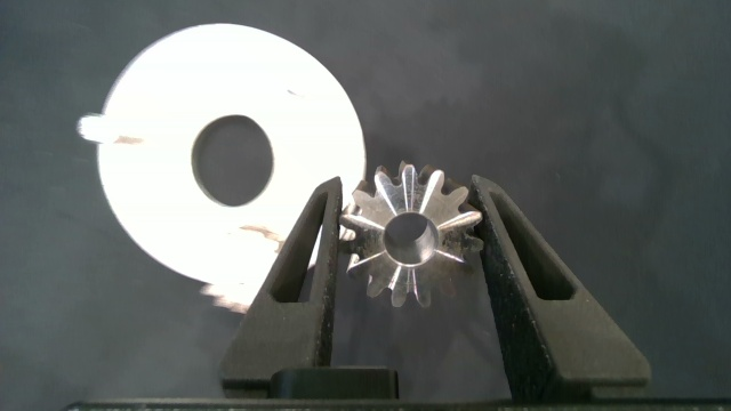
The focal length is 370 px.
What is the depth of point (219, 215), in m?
0.200
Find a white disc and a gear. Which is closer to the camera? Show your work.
White disc: pixel (222, 70), depth ≈ 19.2 cm
Gear: pixel (396, 215), depth ≈ 10.3 cm
Compare the depths: 10.3 < 19.2
Closer: gear
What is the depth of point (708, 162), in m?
0.201
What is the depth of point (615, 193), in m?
0.204
